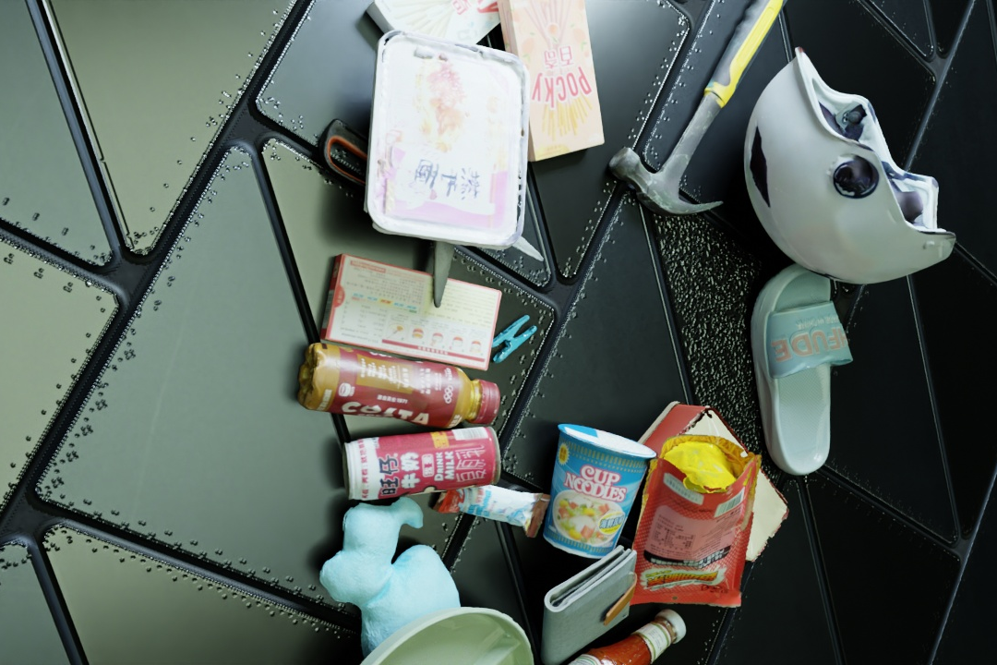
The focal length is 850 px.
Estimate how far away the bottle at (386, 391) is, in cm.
74.6
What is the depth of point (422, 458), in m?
0.723
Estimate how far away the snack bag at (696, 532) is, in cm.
84.0
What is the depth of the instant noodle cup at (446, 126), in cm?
72.7
